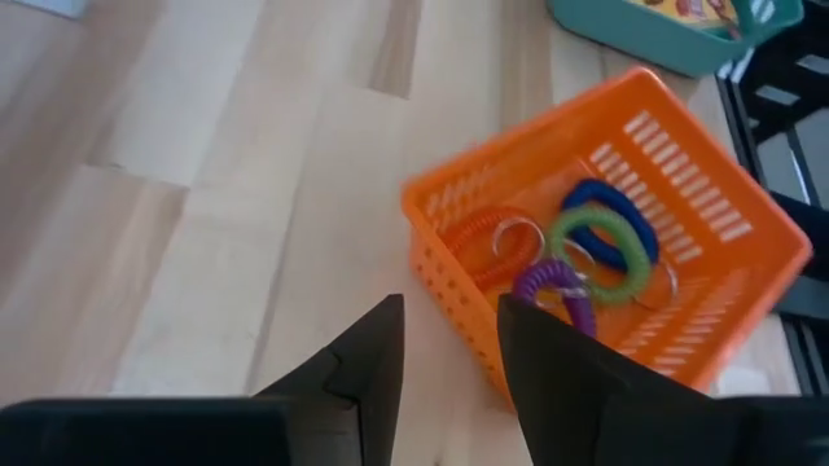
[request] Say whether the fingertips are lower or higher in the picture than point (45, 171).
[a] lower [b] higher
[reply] [a]
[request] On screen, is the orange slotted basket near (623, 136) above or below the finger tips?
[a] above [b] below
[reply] [a]
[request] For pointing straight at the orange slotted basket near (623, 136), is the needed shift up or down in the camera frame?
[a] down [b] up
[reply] [b]
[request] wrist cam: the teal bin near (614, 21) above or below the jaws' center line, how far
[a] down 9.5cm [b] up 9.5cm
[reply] [b]
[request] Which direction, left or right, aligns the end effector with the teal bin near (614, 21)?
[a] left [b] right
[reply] [b]
